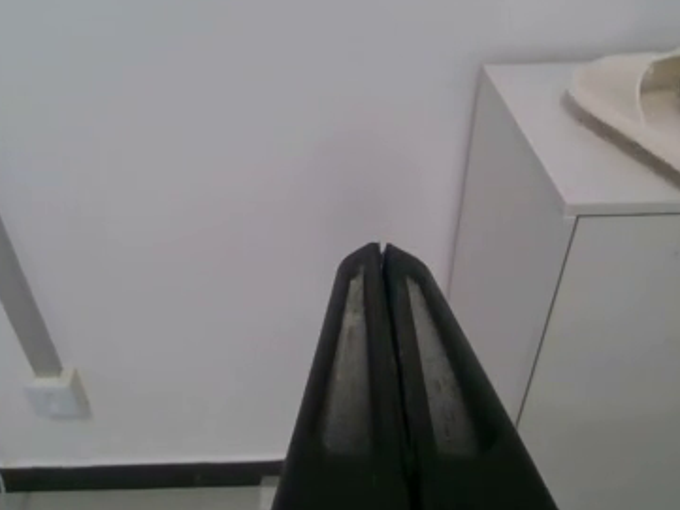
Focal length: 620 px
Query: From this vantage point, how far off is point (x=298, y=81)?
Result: Around 22.4 inches.
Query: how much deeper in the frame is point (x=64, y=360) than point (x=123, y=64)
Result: Around 8.4 inches.
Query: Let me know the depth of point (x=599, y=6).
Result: Around 21.4 inches.
